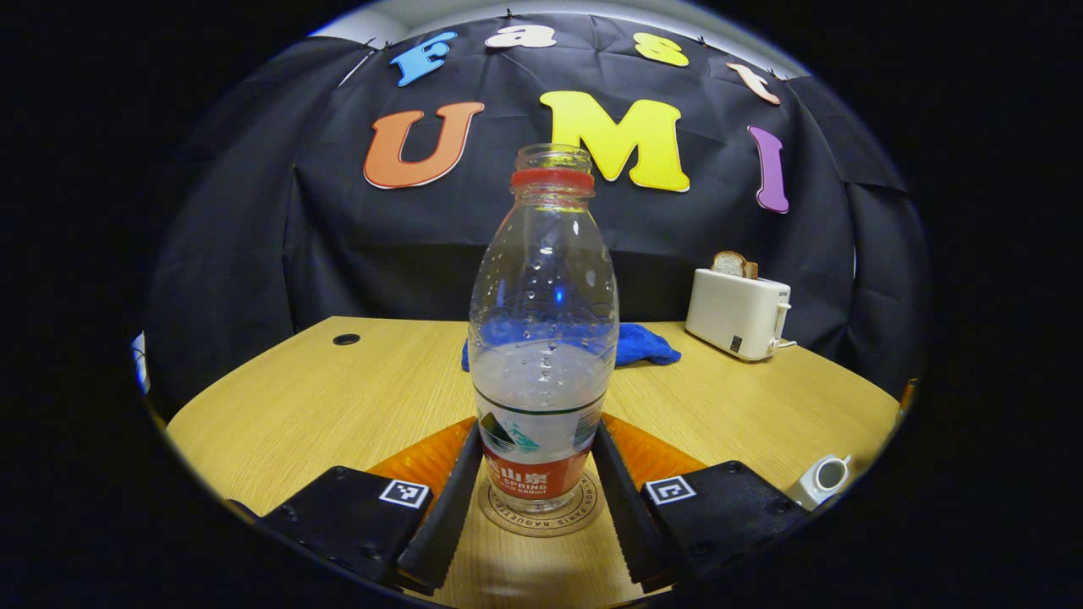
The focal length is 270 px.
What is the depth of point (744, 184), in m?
0.449
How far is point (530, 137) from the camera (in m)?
0.429
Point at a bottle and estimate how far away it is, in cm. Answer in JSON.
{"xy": [543, 303], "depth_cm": 8.9}
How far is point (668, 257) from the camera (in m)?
0.493
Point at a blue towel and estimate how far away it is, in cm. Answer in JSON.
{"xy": [640, 345], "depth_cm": 36.4}
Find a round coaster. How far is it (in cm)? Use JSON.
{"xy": [569, 514], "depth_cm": 12.5}
